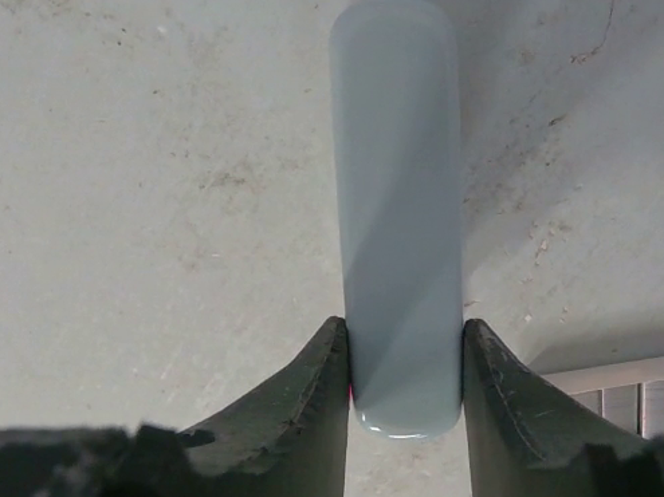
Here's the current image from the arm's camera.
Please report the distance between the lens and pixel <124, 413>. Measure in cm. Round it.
The depth of pixel <124, 413> is 21 cm.
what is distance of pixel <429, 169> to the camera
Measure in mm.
Pixel <429, 169> has a depth from the camera of 122 mm.
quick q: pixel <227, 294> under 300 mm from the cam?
Yep
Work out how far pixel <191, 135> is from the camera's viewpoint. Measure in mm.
The z-distance from the camera to pixel <191, 135> is 169 mm.
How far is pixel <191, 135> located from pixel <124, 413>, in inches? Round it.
The 3D distance between pixel <191, 135> and pixel <124, 413> comes to 4 in.
